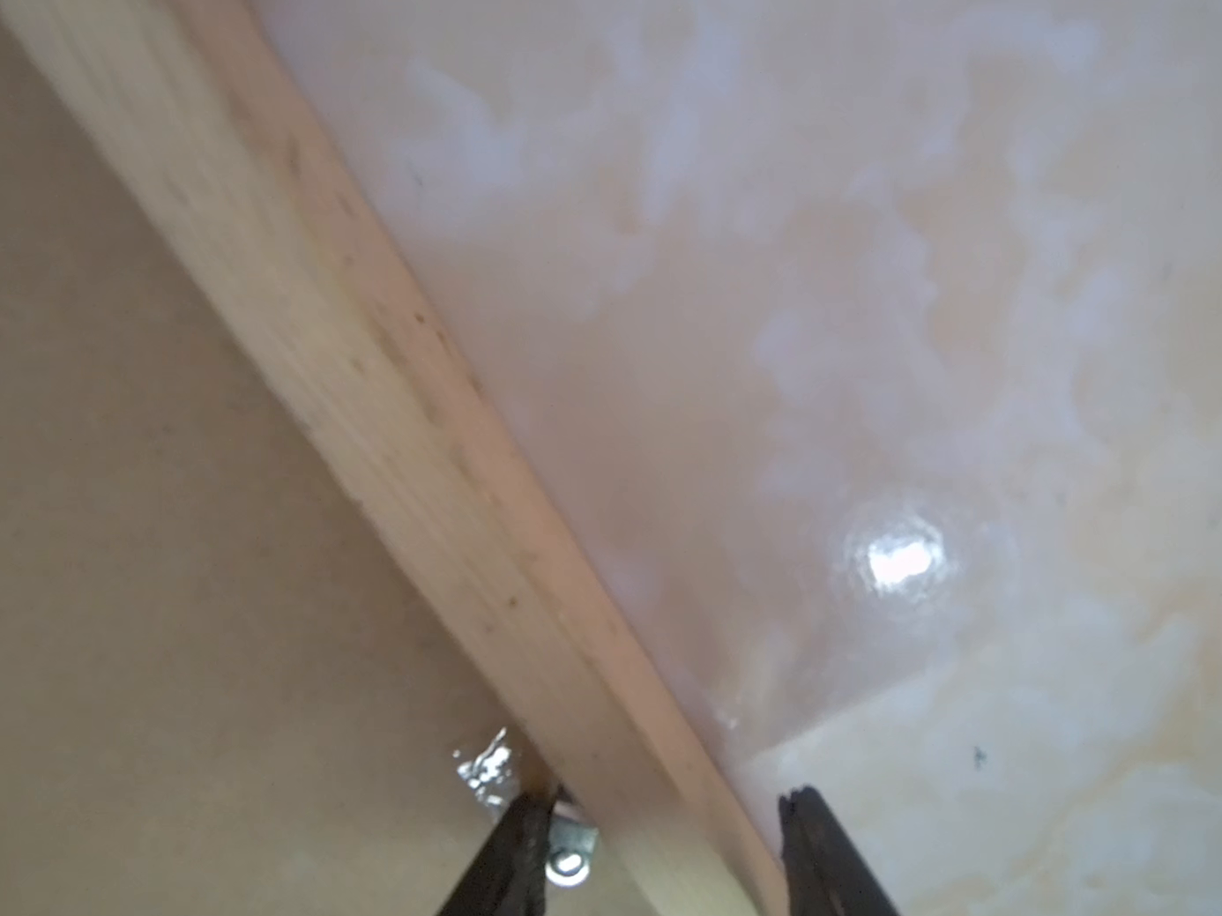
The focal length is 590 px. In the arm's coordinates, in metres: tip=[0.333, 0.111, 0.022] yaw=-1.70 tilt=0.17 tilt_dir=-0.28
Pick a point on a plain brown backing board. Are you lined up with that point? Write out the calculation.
Plain brown backing board: at (150, 688)
Spot straight below the gripper: (656, 767)
Error right in the image ≈ -0.087 m
Error up in the image ≈ 0.016 m
Image right, in the arm's axes = (cos(yaw), sin(yaw)) = (cos(-1.70), sin(-1.70)) = (-0.129, -0.992)
Image up, in the arm's axes = (-sin(yaw), cos(yaw)) = (0.992, -0.129)
Move = error right * image right + error up * image up = -0.087 * (-0.129, -0.992) + 0.016 * (0.992, -0.129) = (0.027, 0.084) m
Goal = tip + move = (0.333, 0.111) + (0.027, 0.084) = (0.360, 0.195) m
Length of the move = sqrt(0.027^2 + 0.084^2) = 0.088 m
Lined up (within 0.02 m)? 0.088 >= 0.02, so no
